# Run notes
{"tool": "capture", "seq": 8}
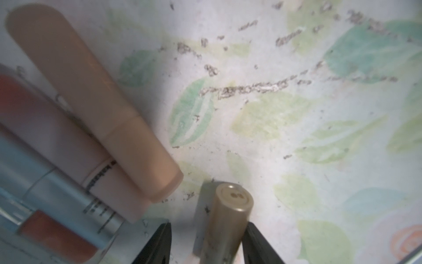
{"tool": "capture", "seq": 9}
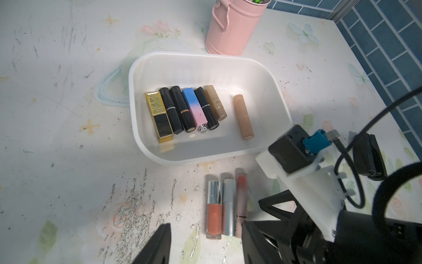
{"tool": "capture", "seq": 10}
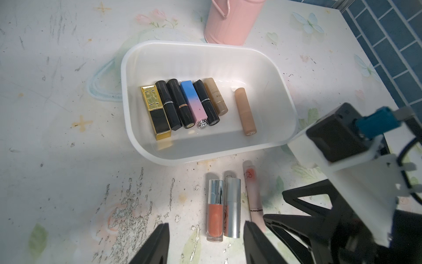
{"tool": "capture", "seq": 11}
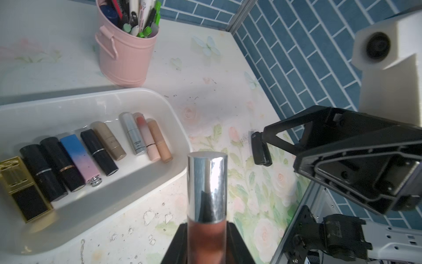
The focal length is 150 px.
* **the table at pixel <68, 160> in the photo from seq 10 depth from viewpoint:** 19.2 centimetres
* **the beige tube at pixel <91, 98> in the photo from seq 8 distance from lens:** 6.0 centimetres
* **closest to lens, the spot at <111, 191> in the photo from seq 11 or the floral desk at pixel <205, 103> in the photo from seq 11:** the spot at <111, 191> in the photo from seq 11
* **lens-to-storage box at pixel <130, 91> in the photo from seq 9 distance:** 19.4 centimetres
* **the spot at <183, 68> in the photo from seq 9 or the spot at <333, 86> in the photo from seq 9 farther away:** the spot at <333, 86> in the photo from seq 9
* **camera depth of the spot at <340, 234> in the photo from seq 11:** 34.6 centimetres
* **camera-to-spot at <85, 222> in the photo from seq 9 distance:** 18.7 centimetres
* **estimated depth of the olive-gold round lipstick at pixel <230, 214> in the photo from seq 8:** 7.3 centimetres
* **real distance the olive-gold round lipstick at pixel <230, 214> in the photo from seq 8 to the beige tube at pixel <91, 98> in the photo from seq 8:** 7.8 centimetres
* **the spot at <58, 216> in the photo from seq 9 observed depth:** 18.1 centimetres
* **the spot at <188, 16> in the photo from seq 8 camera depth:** 6.4 centimetres
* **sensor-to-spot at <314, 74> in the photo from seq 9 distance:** 43.2 centimetres
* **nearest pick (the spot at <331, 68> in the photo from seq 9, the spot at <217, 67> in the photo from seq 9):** the spot at <217, 67> in the photo from seq 9
